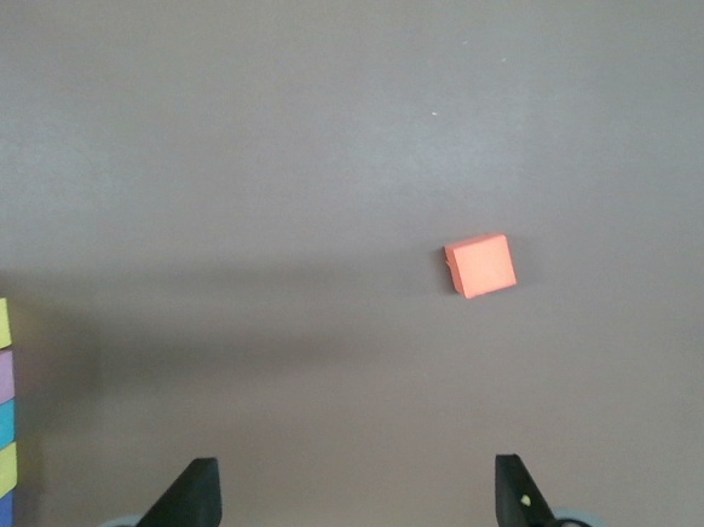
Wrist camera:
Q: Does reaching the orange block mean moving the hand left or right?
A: Right.
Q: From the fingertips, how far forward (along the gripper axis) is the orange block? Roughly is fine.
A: About 37 centimetres.
